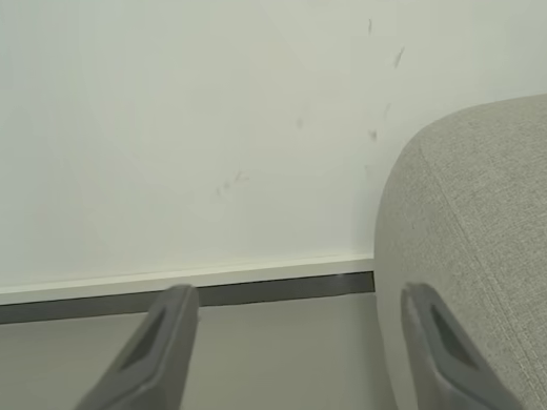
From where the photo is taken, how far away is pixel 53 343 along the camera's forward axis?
77.6 cm

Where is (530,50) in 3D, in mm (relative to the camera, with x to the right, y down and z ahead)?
(292, -175, 585)

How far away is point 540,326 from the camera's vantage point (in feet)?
0.81

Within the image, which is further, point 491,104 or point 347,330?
point 347,330

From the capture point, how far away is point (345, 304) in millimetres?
742

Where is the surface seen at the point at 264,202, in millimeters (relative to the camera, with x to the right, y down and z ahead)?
(-11, -3, 698)

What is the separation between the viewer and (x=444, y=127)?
1.510 ft

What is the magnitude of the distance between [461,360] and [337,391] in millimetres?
578

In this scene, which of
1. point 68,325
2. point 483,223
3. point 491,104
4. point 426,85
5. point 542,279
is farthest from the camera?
point 68,325

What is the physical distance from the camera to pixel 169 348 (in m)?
0.09

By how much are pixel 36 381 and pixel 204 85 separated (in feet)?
1.54

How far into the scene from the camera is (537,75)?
597 millimetres

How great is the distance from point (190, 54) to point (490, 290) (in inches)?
17.67

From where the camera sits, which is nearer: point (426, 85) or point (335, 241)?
point (426, 85)

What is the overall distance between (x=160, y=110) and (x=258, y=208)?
171mm

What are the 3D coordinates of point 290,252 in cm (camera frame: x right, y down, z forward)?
(2.5, 6.8, 73.3)

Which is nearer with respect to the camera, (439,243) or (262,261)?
(439,243)

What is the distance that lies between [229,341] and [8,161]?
0.37 meters

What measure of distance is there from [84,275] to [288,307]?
0.31 metres

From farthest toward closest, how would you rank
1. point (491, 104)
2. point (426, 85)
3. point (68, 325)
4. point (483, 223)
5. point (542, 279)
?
1. point (68, 325)
2. point (426, 85)
3. point (491, 104)
4. point (483, 223)
5. point (542, 279)

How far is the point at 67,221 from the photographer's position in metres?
0.73

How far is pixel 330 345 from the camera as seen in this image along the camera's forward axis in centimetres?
68.6

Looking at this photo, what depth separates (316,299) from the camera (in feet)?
2.50
